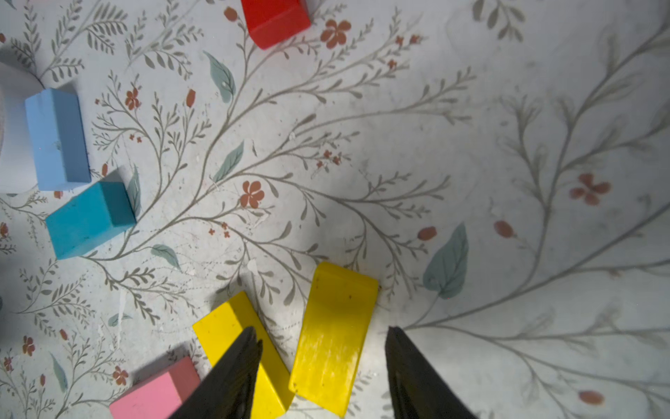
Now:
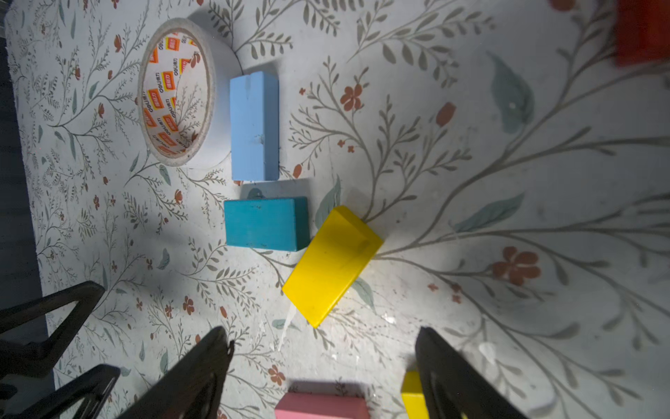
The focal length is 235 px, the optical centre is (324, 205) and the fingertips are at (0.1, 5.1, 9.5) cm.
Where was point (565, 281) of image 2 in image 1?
[276, 194]
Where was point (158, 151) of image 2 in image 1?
out of view
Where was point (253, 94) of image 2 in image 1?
[45, 108]
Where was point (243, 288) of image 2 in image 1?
[78, 300]
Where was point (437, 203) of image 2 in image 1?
[200, 164]
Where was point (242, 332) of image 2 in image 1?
[84, 347]
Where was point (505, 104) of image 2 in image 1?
[220, 83]
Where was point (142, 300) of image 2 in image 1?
out of view
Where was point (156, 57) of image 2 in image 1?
out of view
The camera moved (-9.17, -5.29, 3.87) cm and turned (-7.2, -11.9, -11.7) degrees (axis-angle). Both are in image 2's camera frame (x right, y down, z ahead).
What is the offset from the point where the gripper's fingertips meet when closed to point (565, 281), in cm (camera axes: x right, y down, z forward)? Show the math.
In image 1: (276, 194)
Lens distortion: small
Corrected for the turn = (276, 194) rotated by (7.2, 11.9, 11.7) degrees = (331, 160)
Shift in x = 331 - 565 = -234 px
Pixels from centre = 331 - 324 = 7 px
Depth = (focal length * move right - pixels from centre * move ahead) / shift = (235 * (-9.17) - 7 * 3.87) / (-234) = (-2154.95 - 27.09) / (-234) = -2182.04 / (-234) = 9.3 cm
Right of the camera: about 9.6 cm
Down from the camera: about 2.8 cm
From the fingertips = (right, down, depth) - fingertips = (9.6, 2.8, 9.3) - (0.1, 5.1, 9.5) = (9.5, -2.3, -0.2) cm
Between the fingers? no
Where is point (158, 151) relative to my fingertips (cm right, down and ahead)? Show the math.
In image 1: out of view, so can't triangulate
Depth by eye: about 17.7 cm
Right of the camera: about -12.5 cm
Down from the camera: about -3.8 cm
From the fingertips = (right, down, depth) - fingertips = (-12.5, -3.8, 17.7) - (0.1, 5.1, 9.5) = (-12.6, -8.9, 8.2) cm
Between the fingers? no
